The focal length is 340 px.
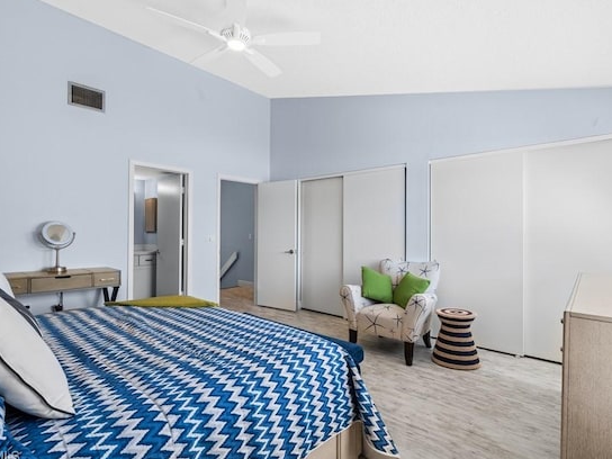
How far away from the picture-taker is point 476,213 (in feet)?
11.1

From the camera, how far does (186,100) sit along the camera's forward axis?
164 inches

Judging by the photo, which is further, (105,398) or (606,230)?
(606,230)

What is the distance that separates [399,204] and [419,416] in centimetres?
240

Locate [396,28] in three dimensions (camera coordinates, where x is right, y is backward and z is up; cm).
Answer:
(69, -258, 153)

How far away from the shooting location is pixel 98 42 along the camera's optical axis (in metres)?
3.43

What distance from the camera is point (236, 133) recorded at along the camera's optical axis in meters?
4.83

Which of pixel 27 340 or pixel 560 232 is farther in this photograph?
pixel 560 232

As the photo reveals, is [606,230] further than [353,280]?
No

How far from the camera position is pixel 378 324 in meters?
3.11

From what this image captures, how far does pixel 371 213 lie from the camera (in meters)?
4.19

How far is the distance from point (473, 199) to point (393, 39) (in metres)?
1.72

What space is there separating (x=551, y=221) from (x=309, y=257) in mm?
2925

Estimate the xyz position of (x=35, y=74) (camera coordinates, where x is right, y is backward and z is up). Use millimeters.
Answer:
(-2467, -3036, 1410)

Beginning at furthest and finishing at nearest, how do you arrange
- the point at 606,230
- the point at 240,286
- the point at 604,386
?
the point at 240,286 → the point at 606,230 → the point at 604,386

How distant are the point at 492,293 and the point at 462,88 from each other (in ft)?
6.72

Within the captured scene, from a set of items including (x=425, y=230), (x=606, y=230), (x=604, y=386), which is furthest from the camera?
(x=425, y=230)

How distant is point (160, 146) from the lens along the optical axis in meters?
3.93

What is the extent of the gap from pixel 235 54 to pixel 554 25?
2984 millimetres

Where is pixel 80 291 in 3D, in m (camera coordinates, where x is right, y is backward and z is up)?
(-2.29, -3.37, -0.63)

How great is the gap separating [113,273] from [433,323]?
3339mm

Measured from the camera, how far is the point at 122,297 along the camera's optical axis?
3.69 meters

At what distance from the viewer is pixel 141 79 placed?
3755 mm
